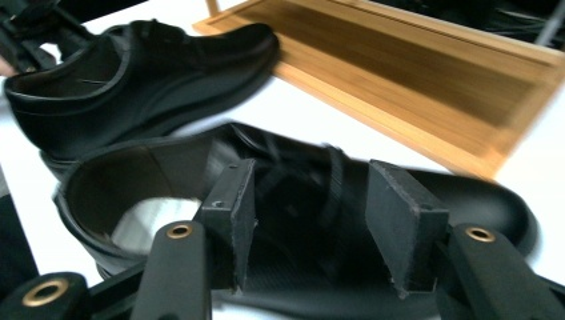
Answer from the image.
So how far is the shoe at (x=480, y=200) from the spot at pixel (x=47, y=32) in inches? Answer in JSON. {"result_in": 17.0}
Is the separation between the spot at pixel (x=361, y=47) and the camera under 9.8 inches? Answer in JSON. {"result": false}
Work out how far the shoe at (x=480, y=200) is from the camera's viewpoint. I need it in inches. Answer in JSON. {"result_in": 6.8}
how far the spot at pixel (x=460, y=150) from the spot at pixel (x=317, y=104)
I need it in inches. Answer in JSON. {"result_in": 5.8}
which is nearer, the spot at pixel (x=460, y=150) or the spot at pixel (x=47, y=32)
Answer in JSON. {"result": "spot at pixel (x=460, y=150)"}
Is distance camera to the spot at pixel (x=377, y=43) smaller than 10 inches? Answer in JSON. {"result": false}
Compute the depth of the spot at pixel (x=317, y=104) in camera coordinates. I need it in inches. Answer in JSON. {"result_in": 12.8}
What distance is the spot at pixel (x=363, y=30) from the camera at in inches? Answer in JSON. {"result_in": 16.4}
